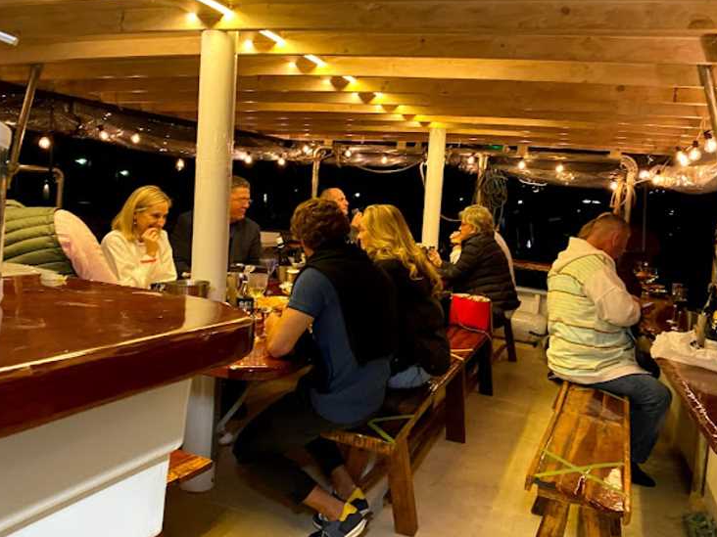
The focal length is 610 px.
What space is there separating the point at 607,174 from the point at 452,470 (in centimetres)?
518

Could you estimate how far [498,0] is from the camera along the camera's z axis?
8.32 feet

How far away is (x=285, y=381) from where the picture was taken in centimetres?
482

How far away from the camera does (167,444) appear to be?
26.9 inches

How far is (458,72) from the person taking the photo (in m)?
3.92

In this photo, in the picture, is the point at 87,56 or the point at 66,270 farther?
the point at 87,56

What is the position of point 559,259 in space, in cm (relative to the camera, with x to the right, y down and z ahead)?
(114, -5, 340)

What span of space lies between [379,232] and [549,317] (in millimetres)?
1161

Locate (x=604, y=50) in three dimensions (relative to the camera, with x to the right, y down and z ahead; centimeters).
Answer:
(128, -113, 308)

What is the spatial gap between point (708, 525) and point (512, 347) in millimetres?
3217

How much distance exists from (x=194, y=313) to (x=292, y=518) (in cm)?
248

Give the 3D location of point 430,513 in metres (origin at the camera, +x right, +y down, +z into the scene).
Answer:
(0.36, 1.21, 3.01)

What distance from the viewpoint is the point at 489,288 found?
520 centimetres

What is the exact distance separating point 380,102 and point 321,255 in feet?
9.84

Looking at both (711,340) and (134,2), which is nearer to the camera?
(711,340)

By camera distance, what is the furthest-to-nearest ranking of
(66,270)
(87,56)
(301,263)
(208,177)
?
(301,263)
(87,56)
(208,177)
(66,270)

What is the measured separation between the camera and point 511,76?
382 cm

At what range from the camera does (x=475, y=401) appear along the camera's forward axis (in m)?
4.75

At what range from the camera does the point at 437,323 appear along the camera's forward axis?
3.19m

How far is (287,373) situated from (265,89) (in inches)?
120

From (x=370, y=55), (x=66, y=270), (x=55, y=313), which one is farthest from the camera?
(x=370, y=55)

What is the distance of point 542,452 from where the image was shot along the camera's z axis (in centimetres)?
239

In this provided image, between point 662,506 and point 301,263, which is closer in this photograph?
point 662,506
